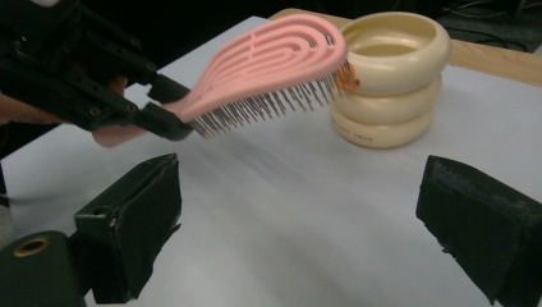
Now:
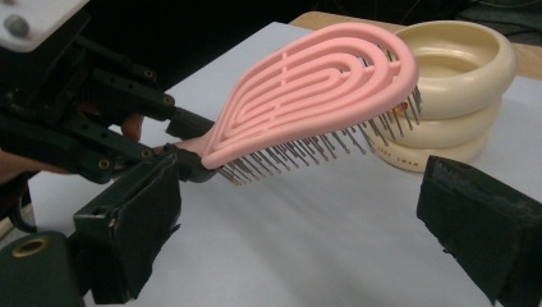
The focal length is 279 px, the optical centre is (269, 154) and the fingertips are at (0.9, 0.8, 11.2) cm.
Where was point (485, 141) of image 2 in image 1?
[430, 120]
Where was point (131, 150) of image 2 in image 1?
[118, 103]
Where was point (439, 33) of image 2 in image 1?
[390, 24]
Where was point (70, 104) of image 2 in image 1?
[66, 59]
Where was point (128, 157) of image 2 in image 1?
[115, 110]
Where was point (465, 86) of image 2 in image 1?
[406, 65]
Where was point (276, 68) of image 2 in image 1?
[246, 45]
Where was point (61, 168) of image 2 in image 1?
[54, 114]
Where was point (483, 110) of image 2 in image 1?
[424, 89]
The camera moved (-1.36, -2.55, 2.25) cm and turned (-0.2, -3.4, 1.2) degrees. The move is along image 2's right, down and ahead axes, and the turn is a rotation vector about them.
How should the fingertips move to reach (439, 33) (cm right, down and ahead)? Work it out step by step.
Same point in image 1: (390, 24)
Lens distortion: small
With the camera's turn undone = (390, 24) rotated by (0.2, 3.4, -1.2) degrees = (408, 16)
Shift in x = 408 - 439 = -31 px
Pixels from centre = 408 - 269 = 139 px
Depth = (focal length × move right - pixels from centre × move ahead) / shift = (279 × (-1.36) - 139 × 2.25) / (-31) = (-379.44 - 312.75) / (-31) = -692.19 / (-31) = 22.3 cm
Right of the camera = (x - centre x) × depth / focal length = (439 - 269) × 22.3 / 279 = 13.6 cm
Down from the camera = (y - centre y) × depth / focal length = (33 - 154) × 22.3 / 279 = -9.7 cm
From the fingertips = (right, down, depth) - fingertips = (13.6, -9.7, 22.3) - (0.9, 0.8, 11.2) = (12.7, -10.5, 11.1) cm
Would the fingertips close on that exact spot? no
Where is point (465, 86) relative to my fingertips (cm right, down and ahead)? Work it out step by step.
Same point in image 1: (406, 65)
Lens distortion: small
With the camera's turn undone = (406, 65) rotated by (0.2, 3.4, -1.2) degrees = (425, 58)
Shift in x = 425 - 465 = -40 px
Pixels from centre = 425 - 269 = 156 px
Depth = (focal length × move right - pixels from centre × move ahead) / shift = (279 × (-1.36) - 156 × 2.25) / (-40) = (-379.44 - 351) / (-40) = -730.44 / (-40) = 18.3 cm
Right of the camera ≈ 13.1 cm
Down from the camera ≈ -4.5 cm
From the fingertips = (right, down, depth) - fingertips = (13.1, -4.5, 18.3) - (0.9, 0.8, 11.2) = (12.2, -5.3, 7.1) cm
Would the fingertips close on that exact spot? no
